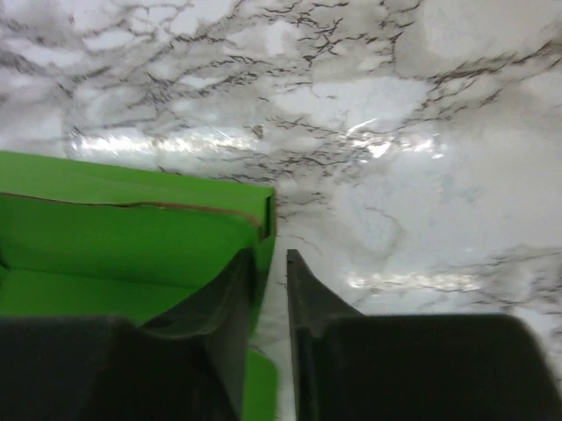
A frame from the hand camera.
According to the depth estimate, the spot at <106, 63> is 17.1 centimetres from the camera.
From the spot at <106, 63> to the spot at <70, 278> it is 10.9 centimetres.
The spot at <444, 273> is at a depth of 17.8 centimetres.
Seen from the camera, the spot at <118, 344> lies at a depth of 3.4 centimetres.
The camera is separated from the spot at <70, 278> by 17.0 centimetres.
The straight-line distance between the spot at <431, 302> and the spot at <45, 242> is 19.4 centimetres.
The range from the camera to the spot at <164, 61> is 17.0 centimetres.
